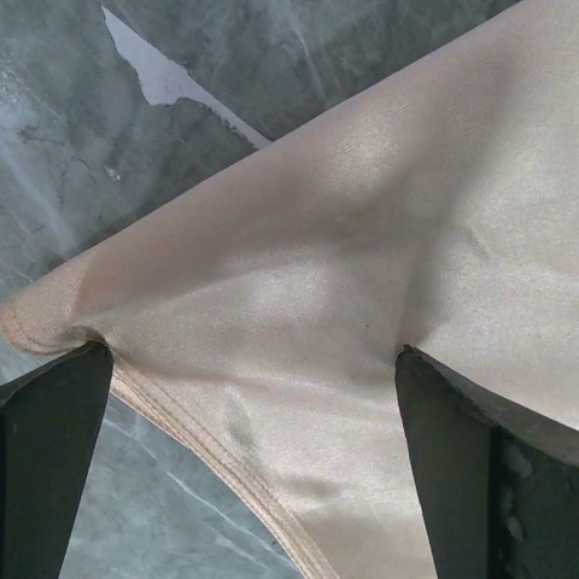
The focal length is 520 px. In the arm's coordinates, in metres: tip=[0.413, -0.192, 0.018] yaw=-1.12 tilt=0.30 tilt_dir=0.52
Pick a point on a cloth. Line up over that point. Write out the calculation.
Cloth: pixel (515, 217)
Spot straight below the gripper: (250, 353)
Gap right in the image ≈ 0.063 m
Gap up in the image ≈ 0.045 m
Image right, in the arm's axes = (cos(yaw), sin(yaw)) = (cos(-1.12), sin(-1.12)) = (0.436, -0.900)
Image up, in the arm's axes = (-sin(yaw), cos(yaw)) = (0.900, 0.436)
Move = gap right × image right + gap up × image up = 0.063 × (0.436, -0.900) + 0.045 × (0.900, 0.436) = (0.068, -0.037) m
Goal = tip + move = (0.413, -0.192) + (0.068, -0.037) = (0.481, -0.229) m
Length of the move = √(0.068² + (-0.037)²) = 0.077 m
Lined up before the move (within 0.02 m)? 0.077 ≥ 0.02, so no
